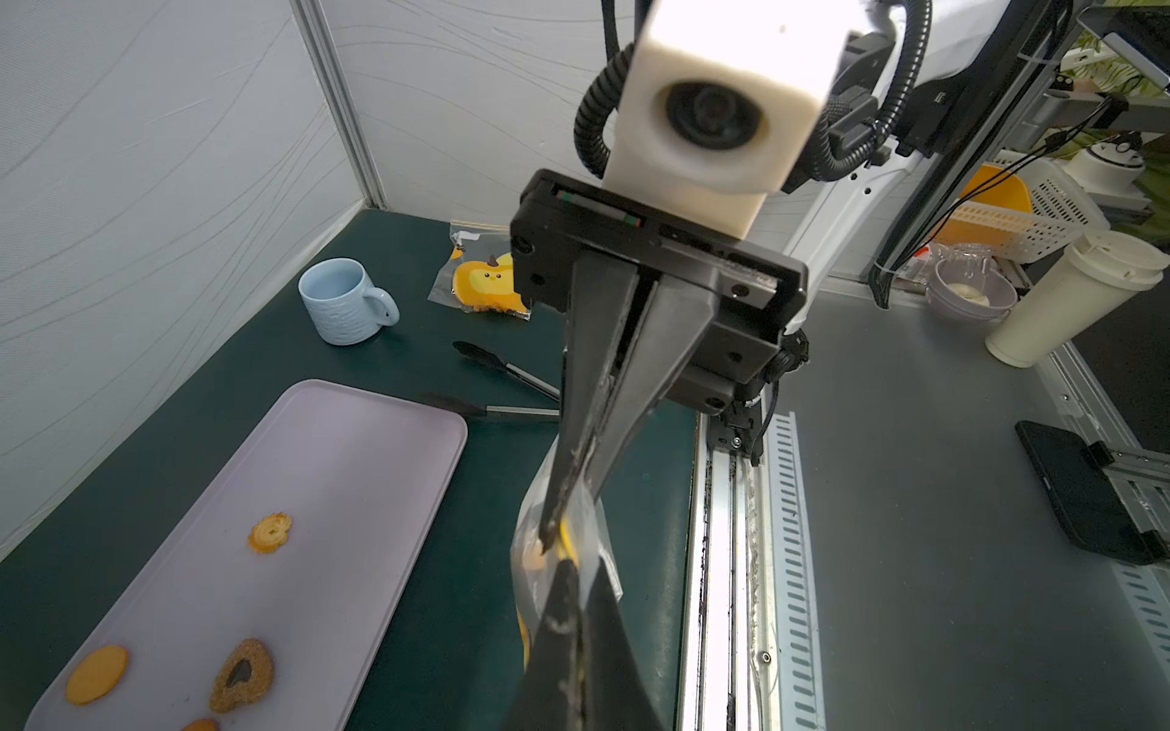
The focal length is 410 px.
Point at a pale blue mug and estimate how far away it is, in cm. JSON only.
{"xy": [351, 308], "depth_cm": 59.3}
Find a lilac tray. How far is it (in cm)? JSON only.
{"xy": [347, 458], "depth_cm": 51.5}
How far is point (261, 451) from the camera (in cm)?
51.9
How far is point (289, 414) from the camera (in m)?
0.550
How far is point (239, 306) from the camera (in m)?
0.661
